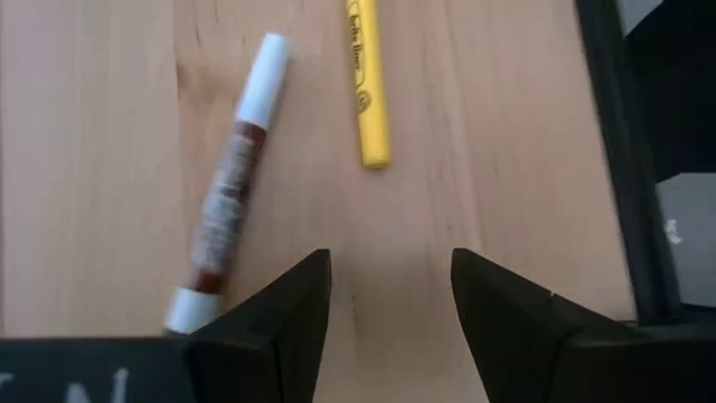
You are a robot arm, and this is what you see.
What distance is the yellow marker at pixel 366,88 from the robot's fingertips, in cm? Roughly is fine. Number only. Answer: 6
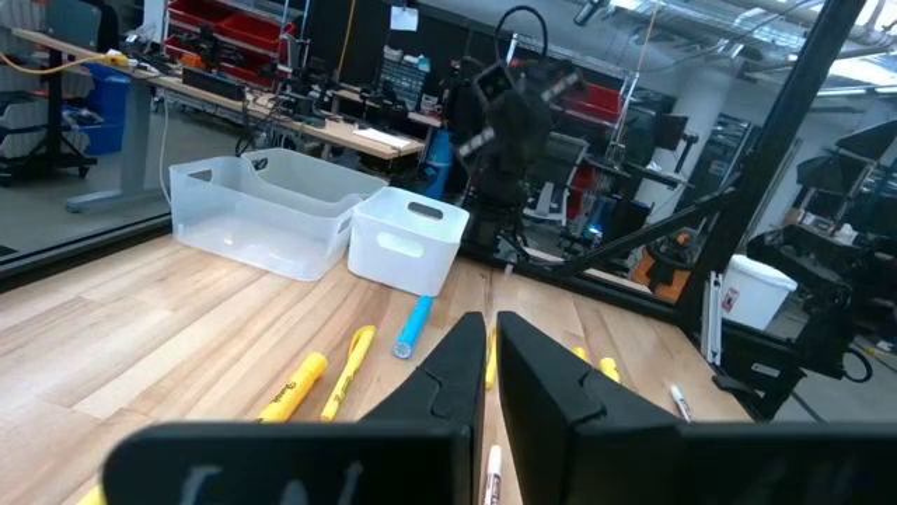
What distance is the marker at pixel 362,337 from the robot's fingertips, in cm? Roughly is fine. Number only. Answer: 34
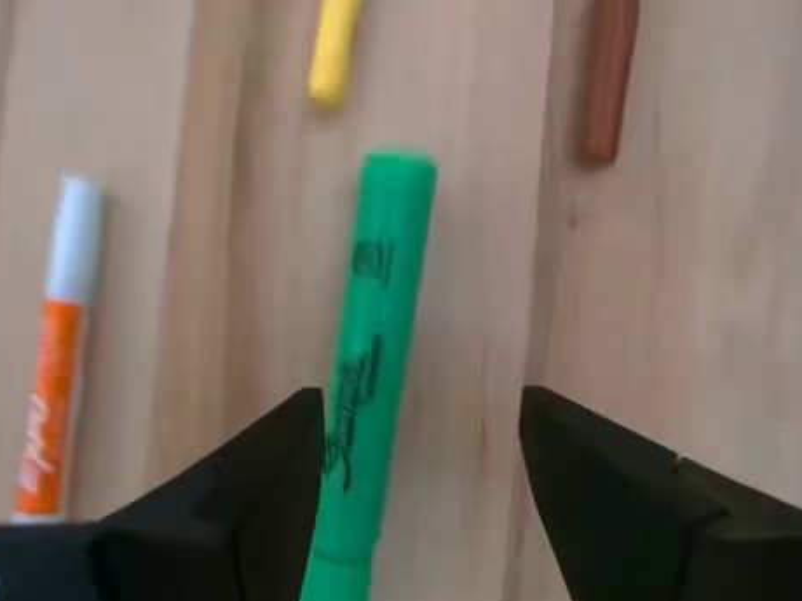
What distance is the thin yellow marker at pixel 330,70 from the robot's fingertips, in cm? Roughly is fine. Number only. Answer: 9
